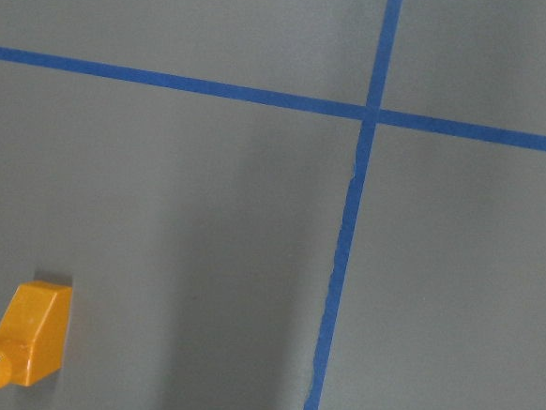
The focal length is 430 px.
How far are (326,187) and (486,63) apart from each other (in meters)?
0.14

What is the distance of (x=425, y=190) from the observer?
29.9 centimetres

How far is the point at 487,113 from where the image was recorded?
11.60 inches

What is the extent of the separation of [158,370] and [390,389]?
0.550 ft

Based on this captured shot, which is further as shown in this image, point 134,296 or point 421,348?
point 134,296

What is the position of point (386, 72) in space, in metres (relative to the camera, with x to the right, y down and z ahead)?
(0.079, -0.092, 0.303)

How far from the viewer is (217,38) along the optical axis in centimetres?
31.7

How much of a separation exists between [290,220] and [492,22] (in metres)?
0.19

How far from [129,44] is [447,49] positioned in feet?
0.75

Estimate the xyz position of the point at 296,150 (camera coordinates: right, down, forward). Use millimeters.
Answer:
(17, -39, 310)

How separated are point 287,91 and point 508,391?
0.25m

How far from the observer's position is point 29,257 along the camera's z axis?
334 mm

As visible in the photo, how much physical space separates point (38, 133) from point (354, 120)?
0.788ft

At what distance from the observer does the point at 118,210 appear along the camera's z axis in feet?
1.07

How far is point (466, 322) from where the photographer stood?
296 mm

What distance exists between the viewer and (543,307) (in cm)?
29.0

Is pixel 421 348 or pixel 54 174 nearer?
pixel 421 348

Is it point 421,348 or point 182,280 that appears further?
point 182,280

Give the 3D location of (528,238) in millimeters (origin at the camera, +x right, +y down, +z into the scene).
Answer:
(171, 23, 291)

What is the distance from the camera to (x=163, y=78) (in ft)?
1.05

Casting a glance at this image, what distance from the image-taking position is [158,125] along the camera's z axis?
32.2 centimetres
